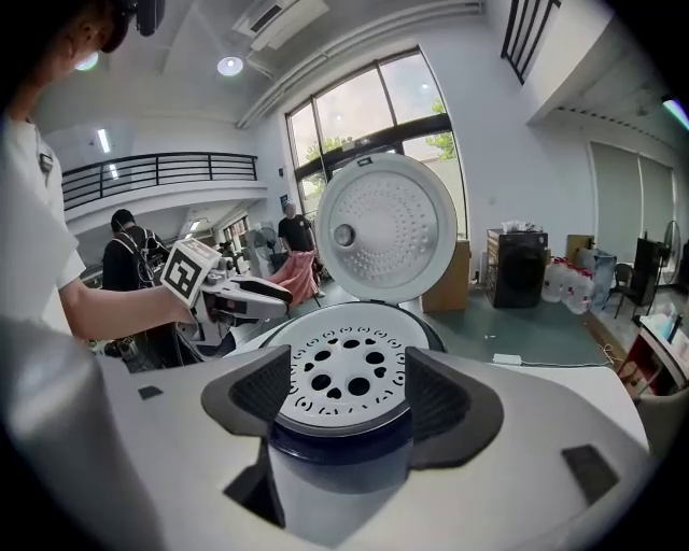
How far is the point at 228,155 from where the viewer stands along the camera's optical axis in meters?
3.119

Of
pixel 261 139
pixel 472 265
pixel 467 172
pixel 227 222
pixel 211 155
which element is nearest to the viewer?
pixel 467 172

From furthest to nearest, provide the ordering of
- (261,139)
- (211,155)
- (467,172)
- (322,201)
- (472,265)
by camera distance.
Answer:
(261,139) → (211,155) → (472,265) → (467,172) → (322,201)

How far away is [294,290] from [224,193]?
3.213 m

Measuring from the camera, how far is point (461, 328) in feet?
4.466

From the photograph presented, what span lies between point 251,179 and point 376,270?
198.19 inches

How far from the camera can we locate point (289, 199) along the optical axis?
3626 millimetres

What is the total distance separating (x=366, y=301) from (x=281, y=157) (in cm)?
444.6

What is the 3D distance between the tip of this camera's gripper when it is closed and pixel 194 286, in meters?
0.203

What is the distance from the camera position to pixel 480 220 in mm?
1945

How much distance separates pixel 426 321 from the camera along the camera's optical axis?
1618mm

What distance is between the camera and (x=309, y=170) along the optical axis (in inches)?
133.65

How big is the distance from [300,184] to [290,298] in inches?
162.42

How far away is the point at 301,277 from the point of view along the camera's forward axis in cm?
203.8

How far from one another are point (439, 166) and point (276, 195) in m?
3.712

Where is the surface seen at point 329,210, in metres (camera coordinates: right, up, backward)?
(-0.032, 0.122, -0.326)

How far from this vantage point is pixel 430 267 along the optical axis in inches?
9.68

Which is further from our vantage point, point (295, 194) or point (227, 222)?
point (227, 222)

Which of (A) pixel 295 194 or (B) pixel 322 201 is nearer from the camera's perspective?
(B) pixel 322 201

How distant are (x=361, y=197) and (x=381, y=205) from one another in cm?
4.4

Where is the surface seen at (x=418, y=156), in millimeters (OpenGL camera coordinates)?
(1253, 1935, -2333)

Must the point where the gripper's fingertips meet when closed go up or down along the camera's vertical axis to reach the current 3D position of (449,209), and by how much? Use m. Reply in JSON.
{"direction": "up", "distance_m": 0.139}

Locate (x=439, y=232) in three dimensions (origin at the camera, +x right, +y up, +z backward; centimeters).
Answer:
(14.5, 5.5, -22.7)

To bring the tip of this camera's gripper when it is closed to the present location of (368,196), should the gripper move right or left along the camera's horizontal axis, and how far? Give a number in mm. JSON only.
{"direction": "right", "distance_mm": 50}

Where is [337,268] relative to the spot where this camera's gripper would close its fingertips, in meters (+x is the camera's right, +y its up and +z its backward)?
(-0.010, 0.054, -0.239)

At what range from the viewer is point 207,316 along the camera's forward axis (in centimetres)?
18.3

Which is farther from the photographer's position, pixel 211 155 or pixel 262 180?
pixel 262 180
